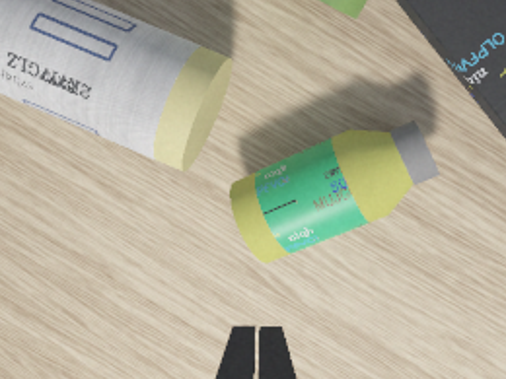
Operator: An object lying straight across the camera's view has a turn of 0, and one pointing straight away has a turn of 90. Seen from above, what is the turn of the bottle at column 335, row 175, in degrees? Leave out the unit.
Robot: 28
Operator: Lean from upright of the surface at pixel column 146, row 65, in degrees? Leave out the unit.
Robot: 53
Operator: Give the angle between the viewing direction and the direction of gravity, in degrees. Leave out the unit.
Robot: 22
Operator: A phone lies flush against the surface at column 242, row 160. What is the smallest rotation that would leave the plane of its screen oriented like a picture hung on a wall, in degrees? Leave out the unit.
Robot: 90
